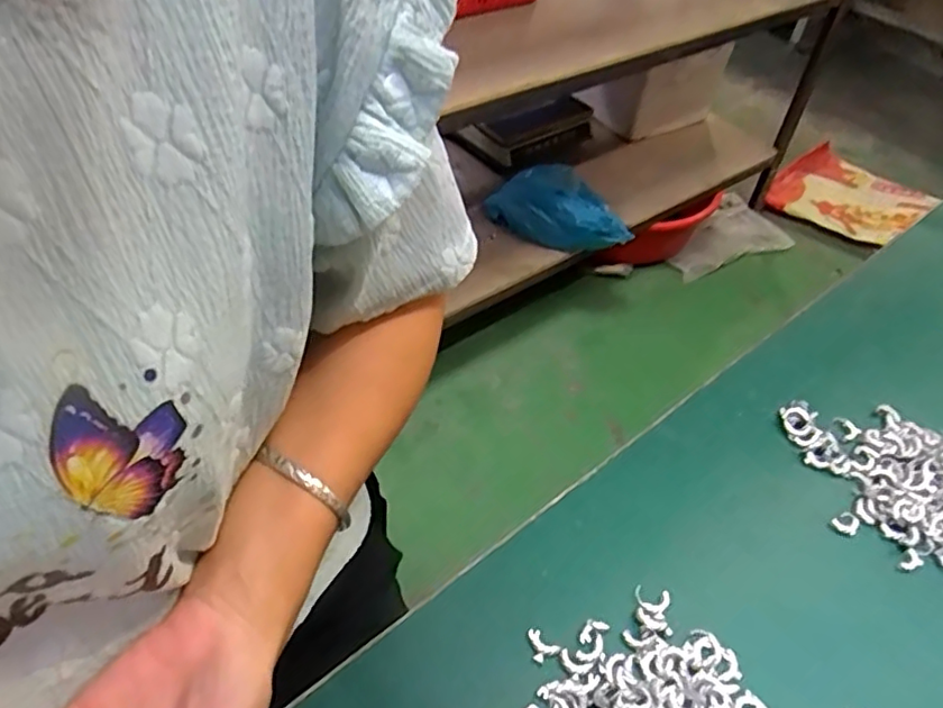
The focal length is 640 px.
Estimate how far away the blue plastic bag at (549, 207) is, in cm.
129.8
